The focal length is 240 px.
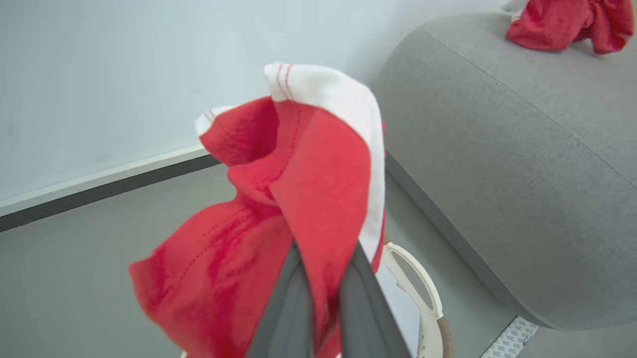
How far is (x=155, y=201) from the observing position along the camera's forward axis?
0.507 m

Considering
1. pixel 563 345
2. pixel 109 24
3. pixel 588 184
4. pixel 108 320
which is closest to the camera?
pixel 588 184

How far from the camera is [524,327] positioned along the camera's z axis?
452 millimetres

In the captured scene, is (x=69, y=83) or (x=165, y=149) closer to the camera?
(x=69, y=83)

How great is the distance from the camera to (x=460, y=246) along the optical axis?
465mm

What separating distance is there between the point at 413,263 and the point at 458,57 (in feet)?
1.070

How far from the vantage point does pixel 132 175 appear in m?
0.500

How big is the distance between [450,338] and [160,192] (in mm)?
581

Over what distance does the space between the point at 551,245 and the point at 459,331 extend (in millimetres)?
229

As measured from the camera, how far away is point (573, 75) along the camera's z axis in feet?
1.047

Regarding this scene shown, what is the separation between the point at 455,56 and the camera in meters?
0.379

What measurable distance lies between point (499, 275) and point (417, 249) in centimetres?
15.4

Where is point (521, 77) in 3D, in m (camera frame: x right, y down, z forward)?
(0.285, -0.158, 0.330)

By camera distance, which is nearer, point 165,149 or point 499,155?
point 499,155

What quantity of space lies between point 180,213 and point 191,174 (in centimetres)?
10.4

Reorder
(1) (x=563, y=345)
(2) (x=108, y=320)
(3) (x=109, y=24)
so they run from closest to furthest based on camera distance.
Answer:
(3) (x=109, y=24) < (2) (x=108, y=320) < (1) (x=563, y=345)

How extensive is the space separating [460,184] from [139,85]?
56.0 centimetres

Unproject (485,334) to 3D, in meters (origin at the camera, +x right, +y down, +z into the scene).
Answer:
(0.310, 0.269, 0.437)

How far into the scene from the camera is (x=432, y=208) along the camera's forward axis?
0.489 m

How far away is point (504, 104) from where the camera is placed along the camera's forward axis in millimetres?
331

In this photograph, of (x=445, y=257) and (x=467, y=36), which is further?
(x=445, y=257)

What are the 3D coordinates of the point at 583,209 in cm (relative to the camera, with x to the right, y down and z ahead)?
(31.7, 2.3, 27.6)

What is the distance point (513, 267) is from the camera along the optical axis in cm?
36.6
